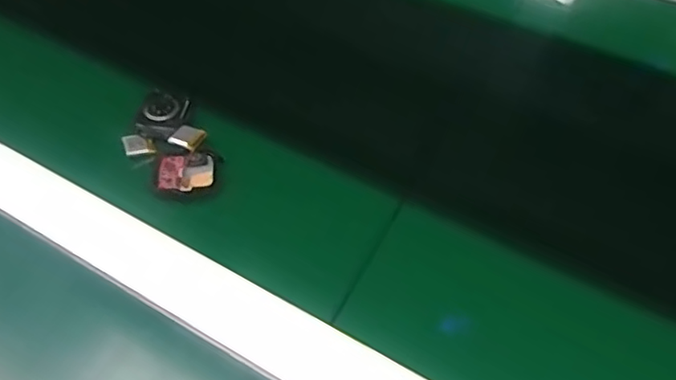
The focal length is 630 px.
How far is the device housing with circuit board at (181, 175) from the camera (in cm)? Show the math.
Opposite edges: (155, 173), (215, 173)
Physical span ≈ 4.0 cm
Span in the image = 215 - 155 = 60 px
Depth = focal length * physical span / span in the image = 630 * 4.0 / 60 = 42.0 cm
